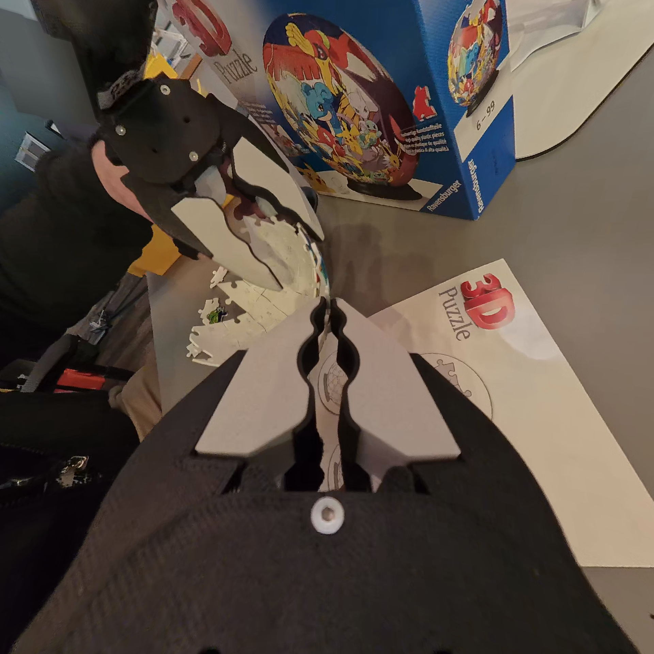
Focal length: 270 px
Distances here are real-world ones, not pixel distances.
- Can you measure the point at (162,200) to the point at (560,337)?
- 256 mm.
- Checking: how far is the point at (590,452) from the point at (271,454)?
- 143 mm.
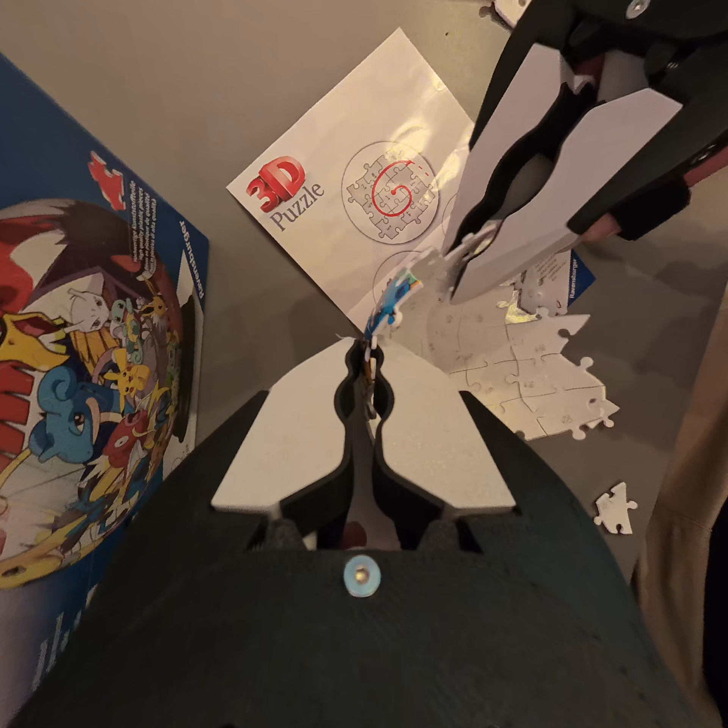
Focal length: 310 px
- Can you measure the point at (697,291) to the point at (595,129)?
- 209 mm.
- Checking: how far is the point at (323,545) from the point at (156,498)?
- 175 mm.
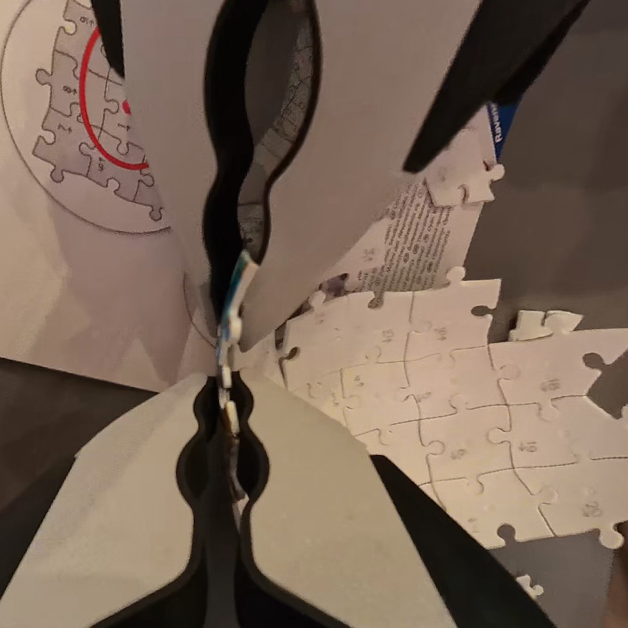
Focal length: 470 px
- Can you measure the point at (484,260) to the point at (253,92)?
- 126 mm.
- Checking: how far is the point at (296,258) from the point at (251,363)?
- 56 mm.
